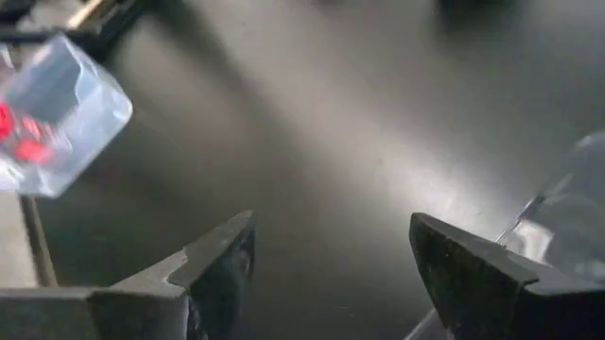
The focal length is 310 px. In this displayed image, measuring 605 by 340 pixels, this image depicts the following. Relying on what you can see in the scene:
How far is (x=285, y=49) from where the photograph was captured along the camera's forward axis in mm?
385

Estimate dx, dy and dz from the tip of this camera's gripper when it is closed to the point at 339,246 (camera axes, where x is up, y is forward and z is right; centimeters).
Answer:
(-4.6, 16.0, 1.8)

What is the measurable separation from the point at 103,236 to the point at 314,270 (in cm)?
28.7

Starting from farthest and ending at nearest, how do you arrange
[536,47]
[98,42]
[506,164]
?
[98,42] → [536,47] → [506,164]

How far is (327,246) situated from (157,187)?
0.772ft

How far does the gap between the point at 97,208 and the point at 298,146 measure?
293mm

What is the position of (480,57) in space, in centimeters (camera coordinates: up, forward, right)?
(10.8, 28.5, 16.2)

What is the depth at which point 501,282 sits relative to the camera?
0.064 meters

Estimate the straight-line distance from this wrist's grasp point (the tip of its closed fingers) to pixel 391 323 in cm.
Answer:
16.6

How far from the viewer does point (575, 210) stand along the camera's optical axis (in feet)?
0.708

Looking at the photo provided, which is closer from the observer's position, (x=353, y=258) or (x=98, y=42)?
(x=353, y=258)

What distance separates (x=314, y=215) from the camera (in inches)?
11.35

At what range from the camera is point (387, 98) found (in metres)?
0.305

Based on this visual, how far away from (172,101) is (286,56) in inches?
7.00

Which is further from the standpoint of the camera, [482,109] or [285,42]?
[285,42]

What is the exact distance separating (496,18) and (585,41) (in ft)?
0.243

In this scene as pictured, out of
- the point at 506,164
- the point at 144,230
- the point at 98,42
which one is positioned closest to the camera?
the point at 506,164

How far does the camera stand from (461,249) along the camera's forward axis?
0.078 m

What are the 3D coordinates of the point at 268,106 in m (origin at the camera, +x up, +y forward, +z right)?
(0.078, 0.360, -0.045)

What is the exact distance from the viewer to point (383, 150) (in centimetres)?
28.7

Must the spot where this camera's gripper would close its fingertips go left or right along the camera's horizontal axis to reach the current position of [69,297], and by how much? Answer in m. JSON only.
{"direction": "left", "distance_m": 0.037}

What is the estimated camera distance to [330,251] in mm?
270

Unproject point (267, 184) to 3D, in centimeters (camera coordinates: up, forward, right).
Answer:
(-1.2, 32.1, -4.2)

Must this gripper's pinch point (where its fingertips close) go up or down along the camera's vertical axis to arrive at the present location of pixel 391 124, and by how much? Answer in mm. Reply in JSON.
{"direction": "up", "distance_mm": 65}

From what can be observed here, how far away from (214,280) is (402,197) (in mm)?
220

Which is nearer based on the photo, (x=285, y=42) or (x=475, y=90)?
(x=475, y=90)

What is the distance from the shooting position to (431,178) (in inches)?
10.28
